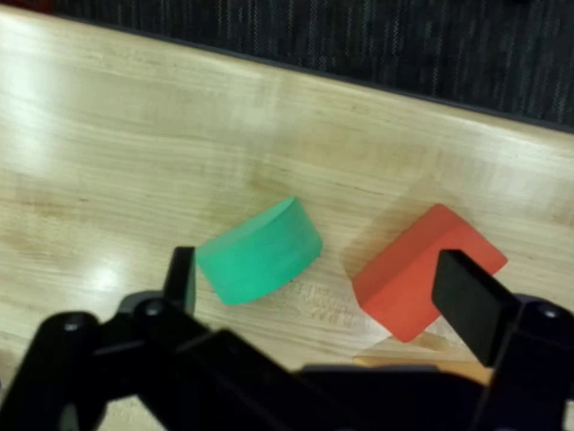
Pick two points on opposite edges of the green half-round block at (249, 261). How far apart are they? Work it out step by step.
Physical size ≈ 7.3 cm
Endpoints: (210, 283), (313, 226)
Size in pixels = √((313 - 210)² + (283 - 226)²) = 118 px
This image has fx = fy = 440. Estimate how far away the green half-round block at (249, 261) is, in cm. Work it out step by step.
Distance from the camera = focal length · physical size / size in pixels = 440 · 7.3 / 118 = 27.2 cm
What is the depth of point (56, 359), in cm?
9.3
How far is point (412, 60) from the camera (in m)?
1.178
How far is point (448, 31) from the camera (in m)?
1.144
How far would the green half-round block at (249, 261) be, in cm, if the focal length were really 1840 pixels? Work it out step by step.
Distance from the camera = focal length · physical size / size in pixels = 1840 · 7.3 / 118 = 113.8 cm
